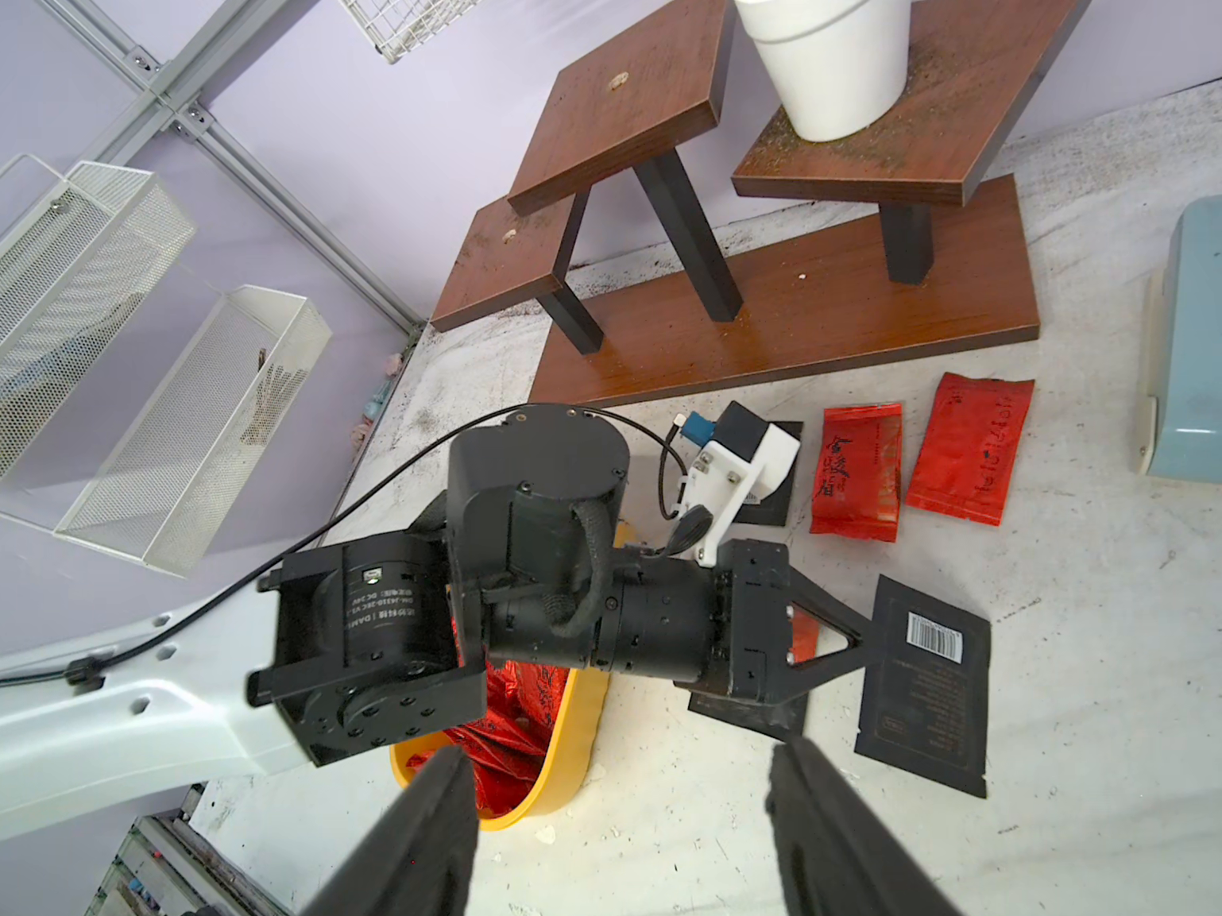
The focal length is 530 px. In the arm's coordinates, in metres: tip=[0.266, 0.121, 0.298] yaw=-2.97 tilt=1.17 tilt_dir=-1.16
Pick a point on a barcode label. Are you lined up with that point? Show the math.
Barcode label: at (935, 638)
Going straight down, the gripper lands at: (875, 856)
Gap right in the image ≈ 0.062 m
Gap up in the image ≈ 0.098 m
Image right, in the arm's axes = (cos(yaw), sin(yaw)) = (cos(-2.97), sin(-2.97)) = (-0.985, -0.171)
Image up, in the arm's axes = (-sin(yaw), cos(yaw)) = (0.171, -0.985)
Move = gap right × image right + gap up × image up = 0.062 × (-0.985, -0.171) + 0.098 × (0.171, -0.985) = (-0.044, -0.107) m
Goal = tip + move = (0.266, 0.121) + (-0.044, -0.107) = (0.222, 0.014) m
Distance to move = √((-0.044)² + (-0.107)²) = 0.116 m
Lined up (within 0.02 m)? 0.116 ≥ 0.02, so no
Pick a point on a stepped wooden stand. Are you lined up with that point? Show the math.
Stepped wooden stand: at (789, 330)
Going straight down, the gripper lands at: (875, 856)
Gap right in the image ≈ 0.027 m (measured in the arm's xy plane; from this camera angle, the point appears left of the landing spot)
Gap up in the image ≈ 0.356 m
Image right, in the arm's axes = (cos(yaw), sin(yaw)) = (cos(-2.97), sin(-2.97)) = (-0.985, -0.171)
Image up, in the arm's axes = (-sin(yaw), cos(yaw)) = (0.171, -0.985)
Move = gap right × image right + gap up × image up = 0.027 × (-0.985, -0.171) + 0.356 × (0.171, -0.985) = (0.034, -0.355) m
Goal = tip + move = (0.266, 0.121) + (0.034, -0.355) = (0.300, -0.234) m
Distance to move = √(0.034² + (-0.355)²) = 0.357 m
Lined up (within 0.02 m)? 0.357 ≥ 0.02, so no
